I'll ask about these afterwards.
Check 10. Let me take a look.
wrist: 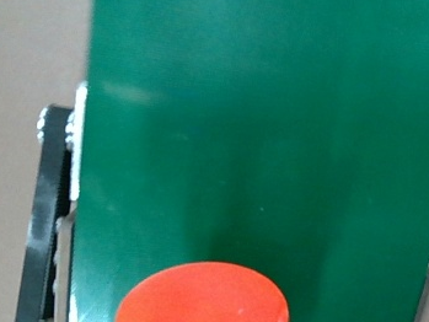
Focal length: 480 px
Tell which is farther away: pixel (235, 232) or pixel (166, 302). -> pixel (235, 232)
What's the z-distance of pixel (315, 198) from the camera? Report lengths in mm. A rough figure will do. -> 190
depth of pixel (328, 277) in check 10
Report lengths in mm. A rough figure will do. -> 196
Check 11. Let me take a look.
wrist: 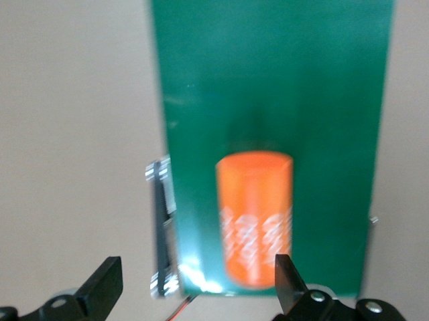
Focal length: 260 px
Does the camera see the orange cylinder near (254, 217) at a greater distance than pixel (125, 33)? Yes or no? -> no
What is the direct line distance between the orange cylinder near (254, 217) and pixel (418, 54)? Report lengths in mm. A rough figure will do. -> 200
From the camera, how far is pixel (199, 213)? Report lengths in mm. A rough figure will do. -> 203
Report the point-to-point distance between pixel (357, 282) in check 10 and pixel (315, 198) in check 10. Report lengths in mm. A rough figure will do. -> 42
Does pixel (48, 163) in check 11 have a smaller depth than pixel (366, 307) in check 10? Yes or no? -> no
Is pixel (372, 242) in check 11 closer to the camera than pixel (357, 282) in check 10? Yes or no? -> no
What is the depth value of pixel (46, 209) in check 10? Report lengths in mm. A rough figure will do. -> 218
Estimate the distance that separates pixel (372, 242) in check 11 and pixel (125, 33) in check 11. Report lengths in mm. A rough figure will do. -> 320
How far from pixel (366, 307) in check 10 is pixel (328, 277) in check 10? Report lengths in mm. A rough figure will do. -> 23
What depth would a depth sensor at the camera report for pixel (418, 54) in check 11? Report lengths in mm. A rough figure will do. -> 217
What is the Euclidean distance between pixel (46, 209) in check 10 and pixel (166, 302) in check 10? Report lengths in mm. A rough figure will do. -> 107
